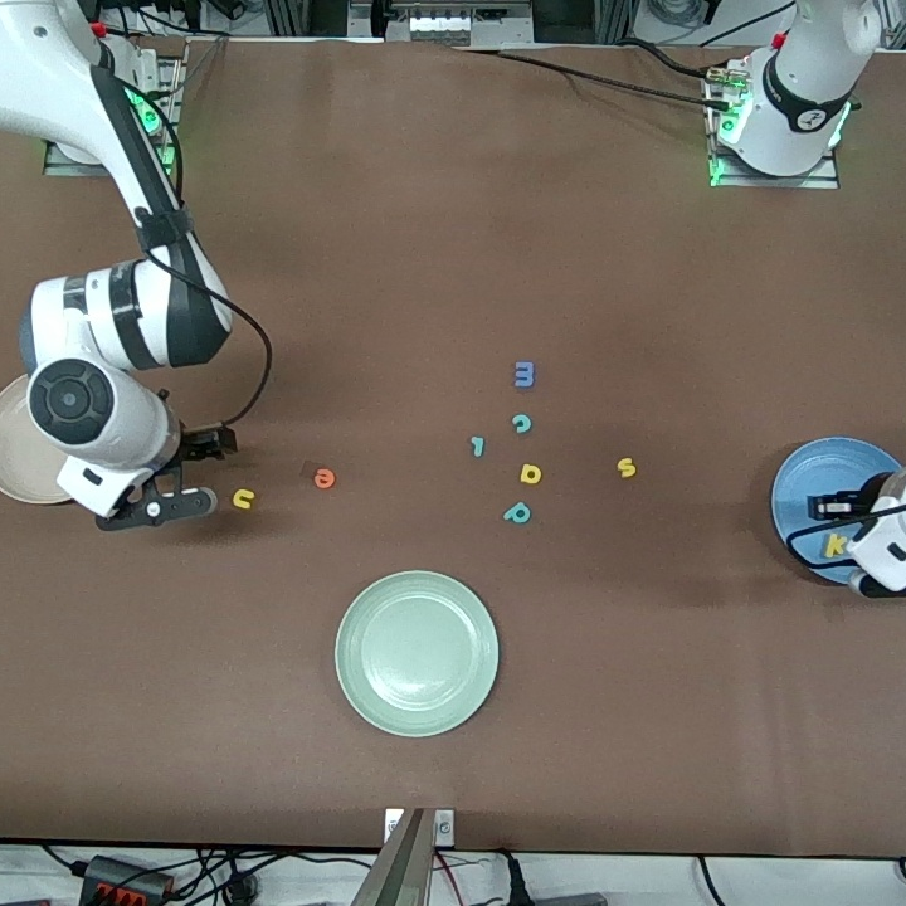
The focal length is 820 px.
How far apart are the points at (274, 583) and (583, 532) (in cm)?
40.8
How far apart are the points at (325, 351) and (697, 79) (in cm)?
74.8
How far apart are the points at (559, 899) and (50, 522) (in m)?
0.789
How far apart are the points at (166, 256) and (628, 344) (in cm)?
68.4
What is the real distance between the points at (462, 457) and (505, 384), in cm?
12.5
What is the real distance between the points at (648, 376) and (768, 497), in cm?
22.8
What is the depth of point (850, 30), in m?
1.013
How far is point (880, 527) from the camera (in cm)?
80.1
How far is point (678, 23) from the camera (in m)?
2.225
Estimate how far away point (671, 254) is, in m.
1.217
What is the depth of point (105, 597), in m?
1.052
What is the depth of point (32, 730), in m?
1.000
